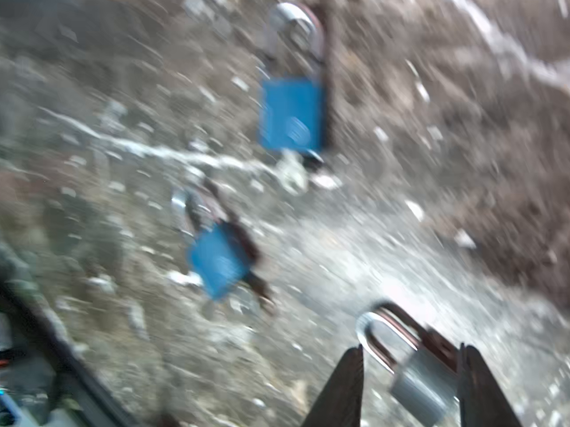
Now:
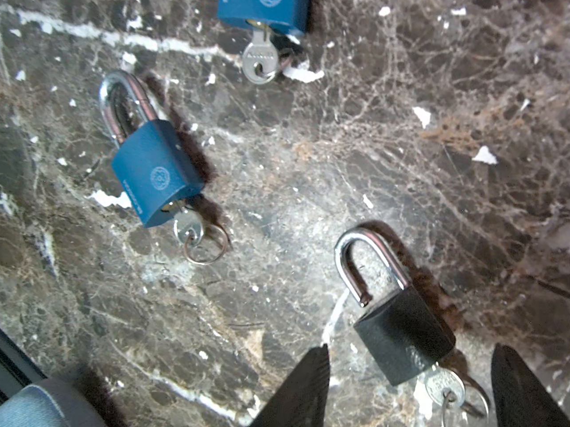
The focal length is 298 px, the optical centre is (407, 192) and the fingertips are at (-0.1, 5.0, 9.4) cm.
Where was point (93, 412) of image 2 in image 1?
out of view
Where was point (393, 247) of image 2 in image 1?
[403, 319]
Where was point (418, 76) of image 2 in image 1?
[409, 180]
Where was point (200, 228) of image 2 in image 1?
[252, 299]
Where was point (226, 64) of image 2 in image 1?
[269, 176]
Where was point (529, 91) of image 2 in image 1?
[493, 189]
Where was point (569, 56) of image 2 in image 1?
[520, 162]
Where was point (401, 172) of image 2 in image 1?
[402, 253]
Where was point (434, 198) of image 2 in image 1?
[429, 272]
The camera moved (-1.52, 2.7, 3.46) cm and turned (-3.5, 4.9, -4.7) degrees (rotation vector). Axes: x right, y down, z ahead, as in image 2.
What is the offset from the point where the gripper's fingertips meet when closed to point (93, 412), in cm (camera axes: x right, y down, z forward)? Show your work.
Same point in image 1: out of view, so can't triangulate
Depth ≈ 17.7 cm
Right of the camera ≈ -18.8 cm
Down from the camera ≈ 12.2 cm
From the fingertips = (right, down, depth) - fingertips = (-18.8, 12.2, 17.7) - (-0.1, 5.0, 9.4) = (-18.7, 7.2, 8.3) cm
Would the fingertips close on that exact spot? no
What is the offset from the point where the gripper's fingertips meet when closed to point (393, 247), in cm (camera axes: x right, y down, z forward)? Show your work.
Same point in image 1: (403, 319)
Lens distortion: small, but non-square pixels can throw off triangulation
Depth ≈ 12.5 cm
Right of the camera ≈ -0.6 cm
Down from the camera ≈ 2.1 cm
From the fingertips = (right, down, depth) - fingertips = (-0.6, 2.1, 12.5) - (-0.1, 5.0, 9.4) = (-0.5, -2.9, 3.1) cm
Would the fingertips close on that exact spot? no
